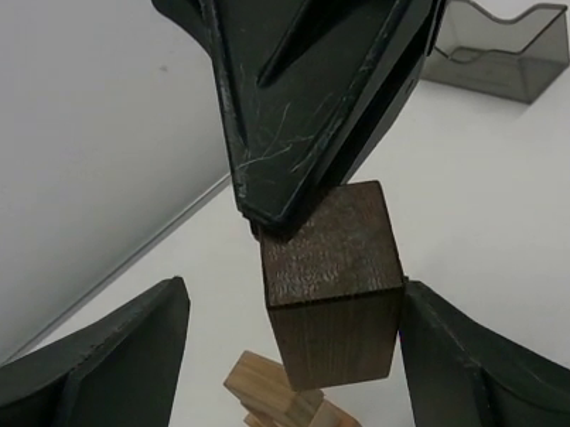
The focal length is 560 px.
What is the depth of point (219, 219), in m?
0.649
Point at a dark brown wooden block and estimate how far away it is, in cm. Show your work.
Location: (334, 283)
Endpoints: (266, 299), (401, 274)
Size in the image = sqrt((401 - 266)^2 + (299 - 274)^2) = 137 px
Actual size ≈ 2.9 cm
Depth = focal length * actual size / size in the image = 560 * 2.9 / 137 = 11.9 cm
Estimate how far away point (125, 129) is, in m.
0.662
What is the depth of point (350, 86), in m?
0.135
